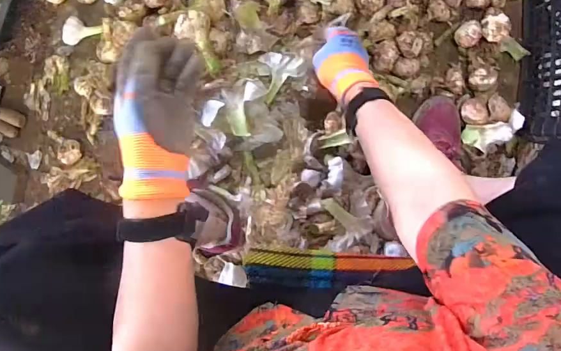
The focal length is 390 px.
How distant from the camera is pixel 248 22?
1.976ft

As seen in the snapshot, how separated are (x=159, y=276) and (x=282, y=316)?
0.14 metres

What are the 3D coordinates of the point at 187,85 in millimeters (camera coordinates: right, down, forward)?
(-98, -94, 395)

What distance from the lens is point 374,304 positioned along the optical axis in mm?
374

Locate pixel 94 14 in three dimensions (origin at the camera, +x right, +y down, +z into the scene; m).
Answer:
(-0.353, -0.299, 0.640)

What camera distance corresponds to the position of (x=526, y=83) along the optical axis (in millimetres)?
639

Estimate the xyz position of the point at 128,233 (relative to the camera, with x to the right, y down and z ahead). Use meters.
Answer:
(-0.139, 0.057, 0.343)

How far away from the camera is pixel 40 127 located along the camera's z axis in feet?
2.15

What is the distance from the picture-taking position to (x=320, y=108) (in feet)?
2.20

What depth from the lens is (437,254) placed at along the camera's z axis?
28.6cm

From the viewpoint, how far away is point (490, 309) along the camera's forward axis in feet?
0.71

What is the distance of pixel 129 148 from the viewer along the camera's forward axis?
0.33 m

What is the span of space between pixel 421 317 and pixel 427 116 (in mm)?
434

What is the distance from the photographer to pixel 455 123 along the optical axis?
0.62 metres

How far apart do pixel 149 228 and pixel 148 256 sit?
2.7 cm
